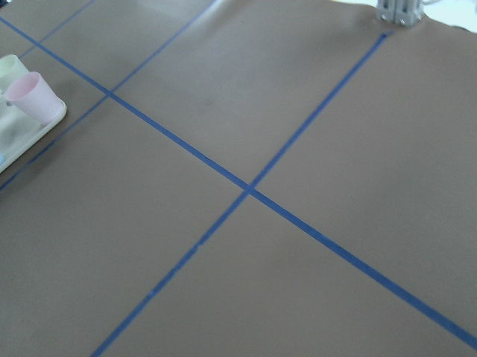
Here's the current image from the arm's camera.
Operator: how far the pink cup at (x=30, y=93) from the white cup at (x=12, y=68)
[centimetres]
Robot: Approx. 12.7 centimetres.
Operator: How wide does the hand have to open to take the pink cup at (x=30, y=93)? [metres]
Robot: Approx. 0.065 metres.
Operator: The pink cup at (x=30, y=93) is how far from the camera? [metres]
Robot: Approx. 0.628 metres.
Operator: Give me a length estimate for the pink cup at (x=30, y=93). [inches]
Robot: Approx. 3.9 inches.
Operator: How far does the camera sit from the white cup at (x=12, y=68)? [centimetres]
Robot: Approx. 69.8 centimetres.
